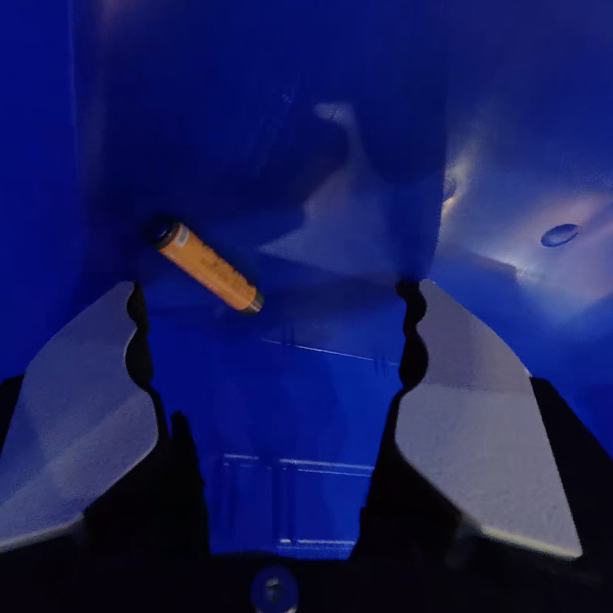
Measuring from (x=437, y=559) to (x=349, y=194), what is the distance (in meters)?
0.084

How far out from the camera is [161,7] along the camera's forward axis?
2.84 inches

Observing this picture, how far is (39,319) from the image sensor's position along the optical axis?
93mm

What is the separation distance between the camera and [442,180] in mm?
110

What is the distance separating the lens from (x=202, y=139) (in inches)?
3.73

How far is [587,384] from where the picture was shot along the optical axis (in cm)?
23.4

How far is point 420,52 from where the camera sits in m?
0.083

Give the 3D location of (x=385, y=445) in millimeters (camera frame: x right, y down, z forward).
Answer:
(14, 25, 75)

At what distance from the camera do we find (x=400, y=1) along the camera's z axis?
0.246ft

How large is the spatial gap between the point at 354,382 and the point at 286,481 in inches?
2.11

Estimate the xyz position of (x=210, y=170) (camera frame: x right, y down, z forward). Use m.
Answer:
(-0.025, -0.034, 0.102)

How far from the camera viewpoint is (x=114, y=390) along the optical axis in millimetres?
80

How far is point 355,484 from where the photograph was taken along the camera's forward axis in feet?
0.534

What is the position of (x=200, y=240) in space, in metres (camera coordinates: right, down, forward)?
(-0.032, -0.019, 0.119)
